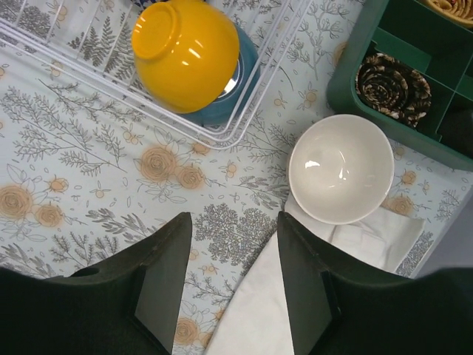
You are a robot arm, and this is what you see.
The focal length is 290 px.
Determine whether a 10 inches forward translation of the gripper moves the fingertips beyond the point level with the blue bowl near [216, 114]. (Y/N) Y
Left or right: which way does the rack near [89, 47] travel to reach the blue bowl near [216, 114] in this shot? right
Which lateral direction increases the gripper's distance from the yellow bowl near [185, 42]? right
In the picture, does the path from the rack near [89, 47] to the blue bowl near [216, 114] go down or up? down
